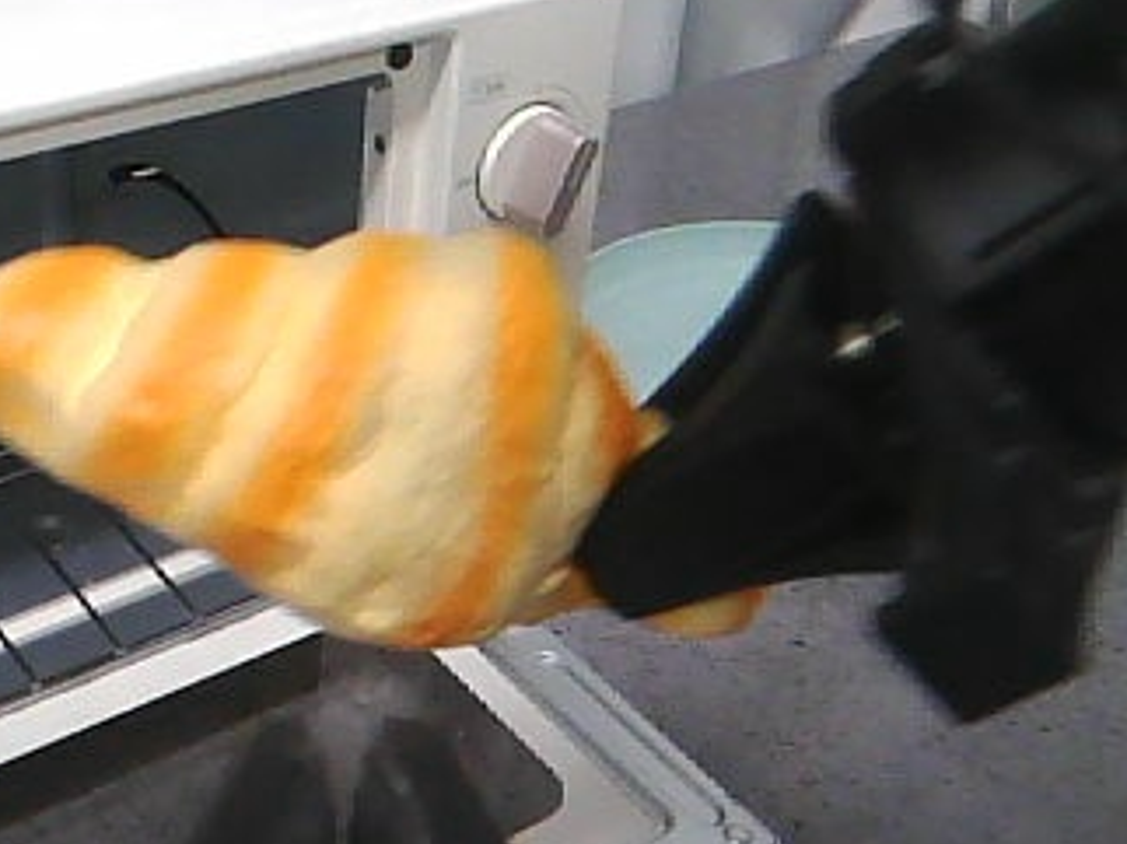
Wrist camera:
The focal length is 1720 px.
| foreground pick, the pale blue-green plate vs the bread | The bread |
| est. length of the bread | 4.2 inches |
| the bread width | 2.3 inches |
